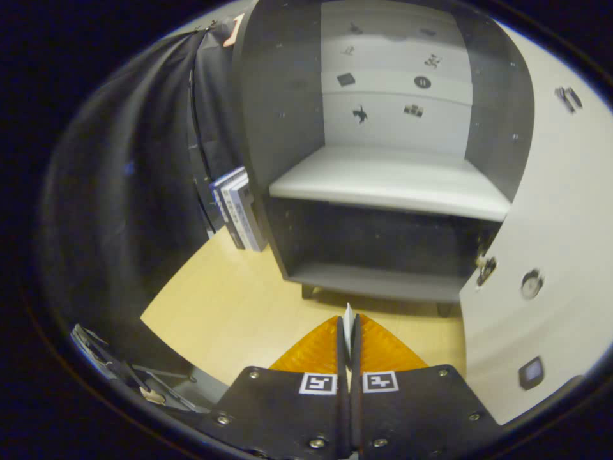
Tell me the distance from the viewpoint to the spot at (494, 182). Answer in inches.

Its depth is about 9.0 inches.

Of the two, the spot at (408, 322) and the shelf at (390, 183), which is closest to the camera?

The shelf at (390, 183) is closer to the camera.

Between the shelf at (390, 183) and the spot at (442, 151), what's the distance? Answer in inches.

It comes to 10.3 inches.

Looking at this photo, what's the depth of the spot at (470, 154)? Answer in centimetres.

32.4 centimetres from the camera.

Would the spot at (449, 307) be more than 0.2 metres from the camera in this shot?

Yes

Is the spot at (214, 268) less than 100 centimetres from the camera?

Yes

